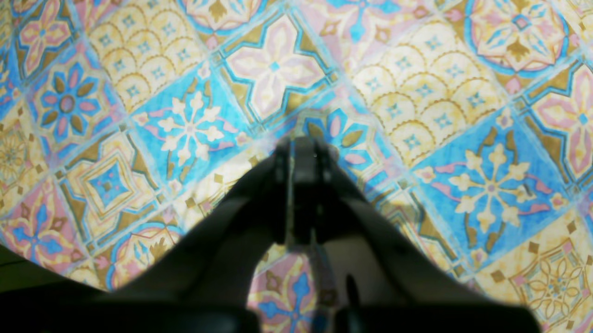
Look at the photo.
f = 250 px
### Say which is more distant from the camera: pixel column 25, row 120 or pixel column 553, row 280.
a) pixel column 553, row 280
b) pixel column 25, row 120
b)

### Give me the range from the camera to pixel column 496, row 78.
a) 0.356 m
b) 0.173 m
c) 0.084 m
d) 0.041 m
b)

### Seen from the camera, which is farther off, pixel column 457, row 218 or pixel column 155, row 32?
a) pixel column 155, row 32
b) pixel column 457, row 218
a)

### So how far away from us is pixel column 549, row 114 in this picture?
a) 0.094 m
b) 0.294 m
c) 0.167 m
c)

